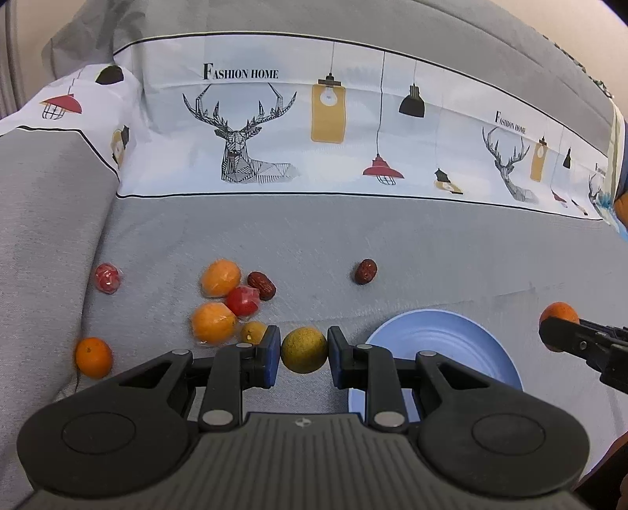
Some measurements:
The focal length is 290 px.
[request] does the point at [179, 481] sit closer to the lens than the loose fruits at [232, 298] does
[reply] Yes
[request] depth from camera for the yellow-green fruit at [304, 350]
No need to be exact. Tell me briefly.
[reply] Estimated at 133 mm.
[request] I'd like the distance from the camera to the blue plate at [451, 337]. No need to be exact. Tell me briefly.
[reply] It's about 288 mm away.
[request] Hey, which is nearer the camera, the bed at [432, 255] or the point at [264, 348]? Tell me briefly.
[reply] The point at [264, 348] is nearer the lens.
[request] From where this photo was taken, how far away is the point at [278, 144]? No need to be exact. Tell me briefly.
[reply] 470 mm.
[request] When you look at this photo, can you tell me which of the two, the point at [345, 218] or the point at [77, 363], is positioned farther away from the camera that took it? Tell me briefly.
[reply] It's the point at [345, 218].
